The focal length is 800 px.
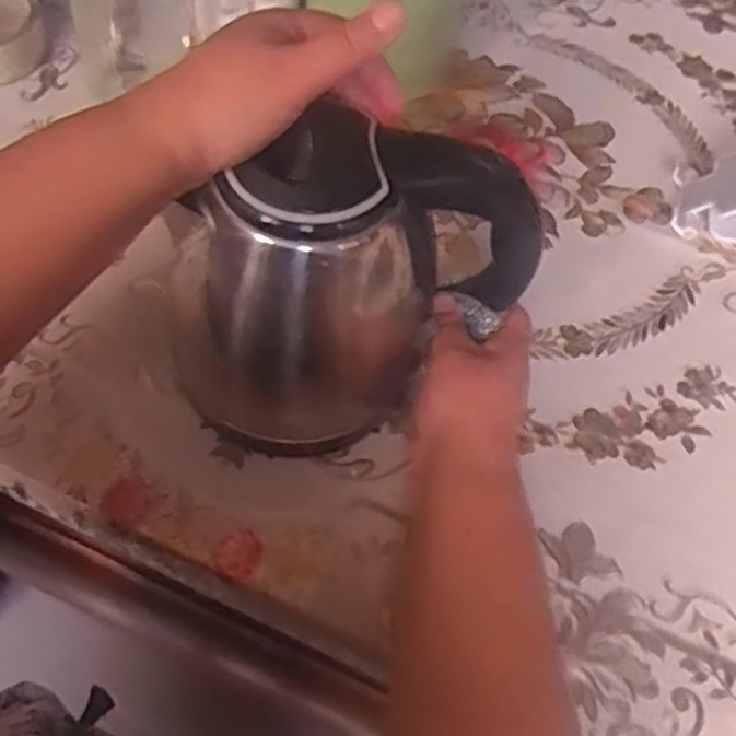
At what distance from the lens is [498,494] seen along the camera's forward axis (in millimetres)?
414

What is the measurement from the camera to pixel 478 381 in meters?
0.448

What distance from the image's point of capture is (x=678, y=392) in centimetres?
55.2

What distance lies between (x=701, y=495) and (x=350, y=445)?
21.8 centimetres

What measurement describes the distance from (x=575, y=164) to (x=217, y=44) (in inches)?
15.08

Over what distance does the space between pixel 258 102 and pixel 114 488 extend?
0.828 ft

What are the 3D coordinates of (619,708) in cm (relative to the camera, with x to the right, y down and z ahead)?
(13.1, 17.8, 45.0)

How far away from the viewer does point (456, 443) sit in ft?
1.438

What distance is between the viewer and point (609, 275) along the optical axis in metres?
0.598

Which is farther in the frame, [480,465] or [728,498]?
[728,498]

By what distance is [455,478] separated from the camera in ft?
1.414

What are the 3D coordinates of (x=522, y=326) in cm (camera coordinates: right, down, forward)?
(9.4, -2.6, 49.9)

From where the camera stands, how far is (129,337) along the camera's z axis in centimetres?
52.1

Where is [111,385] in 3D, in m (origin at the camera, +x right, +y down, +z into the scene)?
(-0.165, 0.011, 0.506)

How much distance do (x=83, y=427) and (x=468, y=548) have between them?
24.8 cm

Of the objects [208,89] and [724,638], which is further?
[724,638]

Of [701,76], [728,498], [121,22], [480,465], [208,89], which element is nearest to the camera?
[208,89]

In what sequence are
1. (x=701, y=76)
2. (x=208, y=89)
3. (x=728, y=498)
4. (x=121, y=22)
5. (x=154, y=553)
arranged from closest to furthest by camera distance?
1. (x=208, y=89)
2. (x=154, y=553)
3. (x=728, y=498)
4. (x=121, y=22)
5. (x=701, y=76)

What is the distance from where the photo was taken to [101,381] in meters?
0.507

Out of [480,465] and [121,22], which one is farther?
[121,22]

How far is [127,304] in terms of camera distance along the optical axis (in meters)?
0.538

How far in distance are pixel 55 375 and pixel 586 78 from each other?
0.521 metres

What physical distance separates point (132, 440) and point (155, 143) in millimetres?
219
